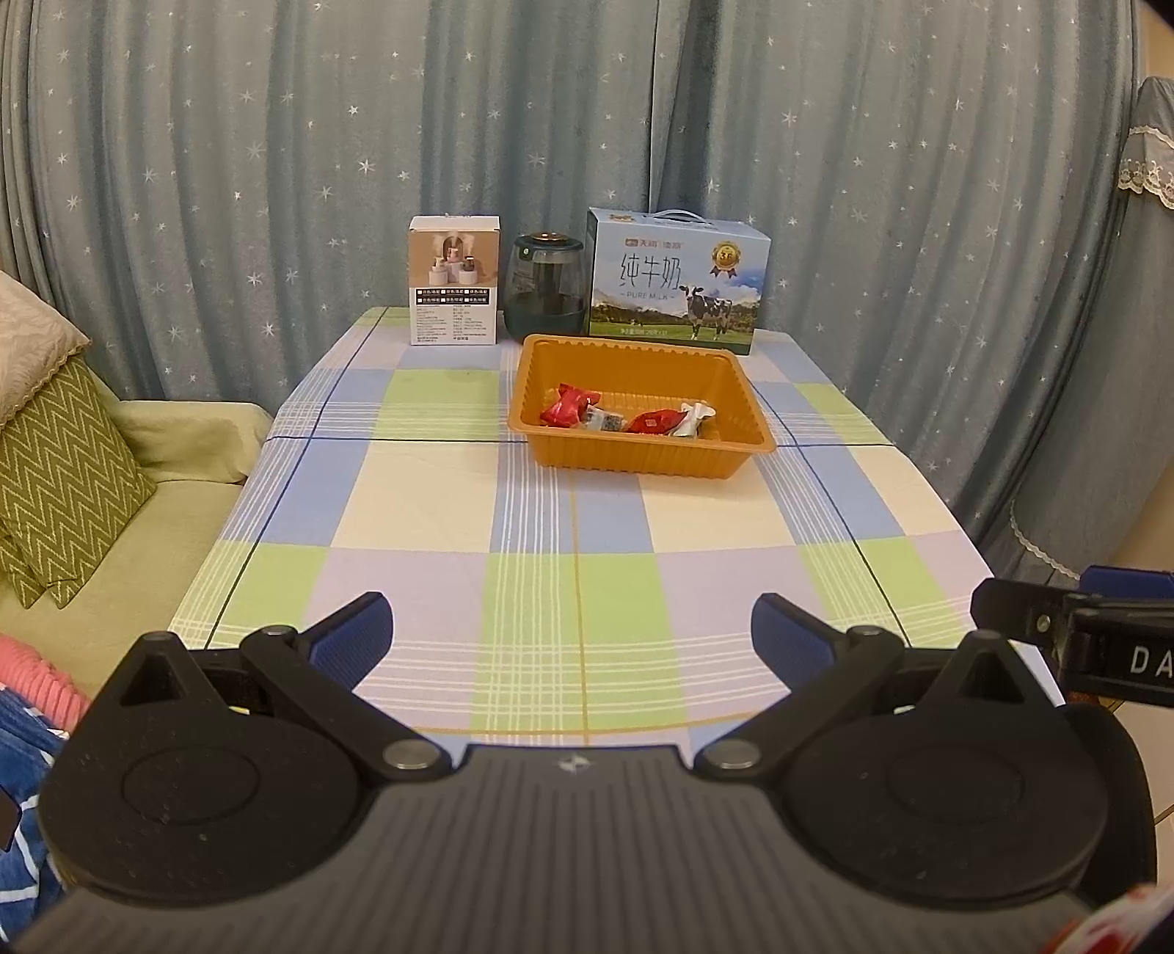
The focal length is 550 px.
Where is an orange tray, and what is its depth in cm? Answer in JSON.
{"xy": [639, 455], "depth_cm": 56.0}
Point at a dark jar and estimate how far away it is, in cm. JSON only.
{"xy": [545, 286], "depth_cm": 78.9}
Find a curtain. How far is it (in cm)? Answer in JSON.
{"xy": [294, 147], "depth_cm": 79.8}
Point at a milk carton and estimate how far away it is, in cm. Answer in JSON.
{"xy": [679, 290], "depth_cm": 80.4}
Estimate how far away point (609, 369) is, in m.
0.70
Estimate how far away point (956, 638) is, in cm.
40.3
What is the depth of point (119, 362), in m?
0.98
